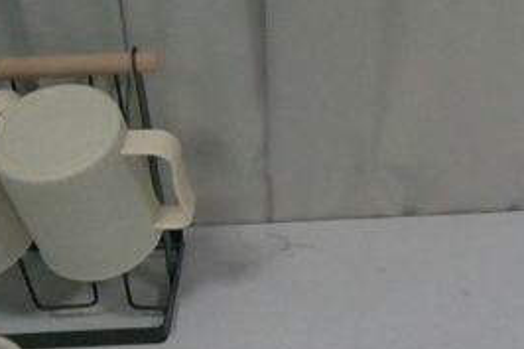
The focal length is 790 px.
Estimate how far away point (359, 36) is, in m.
0.546
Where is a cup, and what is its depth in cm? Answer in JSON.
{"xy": [67, 156], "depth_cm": 42.7}
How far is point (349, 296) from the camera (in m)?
0.575
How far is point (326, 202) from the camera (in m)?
0.647
